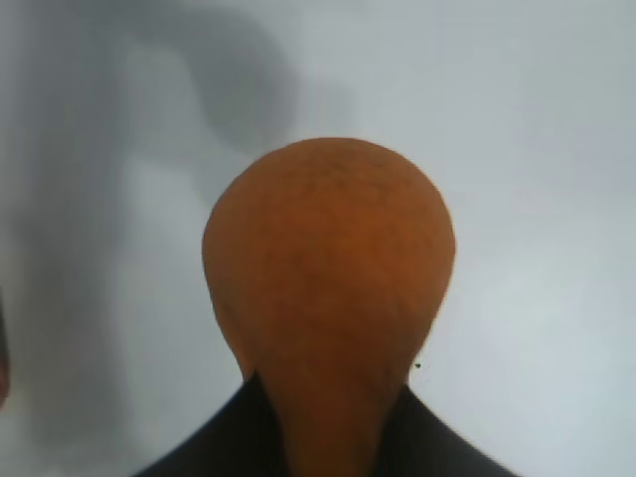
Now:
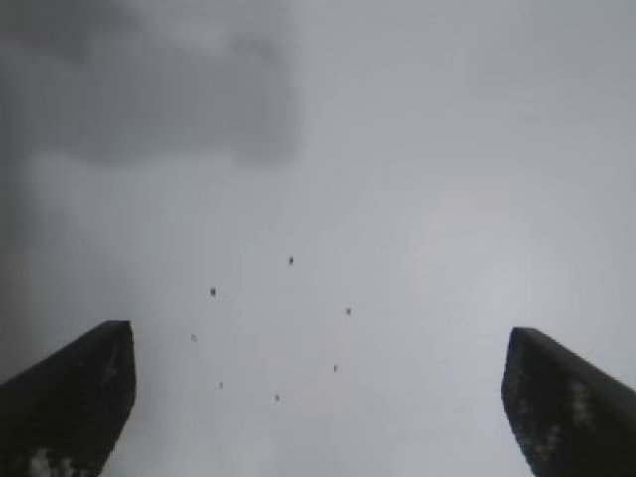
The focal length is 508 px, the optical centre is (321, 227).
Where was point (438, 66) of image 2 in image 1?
[541, 79]
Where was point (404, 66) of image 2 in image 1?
[506, 76]
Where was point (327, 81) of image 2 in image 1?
[425, 87]
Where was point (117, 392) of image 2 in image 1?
on the gripper
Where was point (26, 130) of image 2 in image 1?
[134, 112]
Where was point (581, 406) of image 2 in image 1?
on the gripper
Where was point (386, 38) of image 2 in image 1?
[490, 47]
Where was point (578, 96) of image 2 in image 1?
out of view
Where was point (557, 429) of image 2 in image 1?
on the gripper
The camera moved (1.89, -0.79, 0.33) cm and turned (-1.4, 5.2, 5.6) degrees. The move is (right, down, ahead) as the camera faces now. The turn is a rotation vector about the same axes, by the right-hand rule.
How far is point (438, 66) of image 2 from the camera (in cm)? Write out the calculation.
Same point in image 1: (541, 79)
Lens distortion: small
With the camera's turn undone = (541, 79) rotated by (1.4, -5.2, -5.6) degrees = (474, 52)
Disparity in x = 474 − 438 = 36 px
Pixels from centre = 474 − 321 = 153 px
Depth = (focal length × move right − pixels from centre × move ahead) / disparity = (508 × 1.89 − 153 × 0.33) / 36 = (960.12 − 50.49) / 36 = 909.63 / 36 = 25.3 cm
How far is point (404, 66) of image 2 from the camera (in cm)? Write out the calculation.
Same point in image 1: (506, 76)
Lens distortion: small
With the camera's turn undone = (506, 76) rotated by (1.4, -5.2, -5.6) degrees = (441, 52)
Disparity in x = 441 − 404 = 37 px
Pixels from centre = 441 − 321 = 120 px
Depth = (focal length × move right − pixels from centre × move ahead) / disparity = (508 × 1.89 − 120 × 0.33) / 37 = (960.12 − 39.6) / 37 = 920.52 / 37 = 24.9 cm
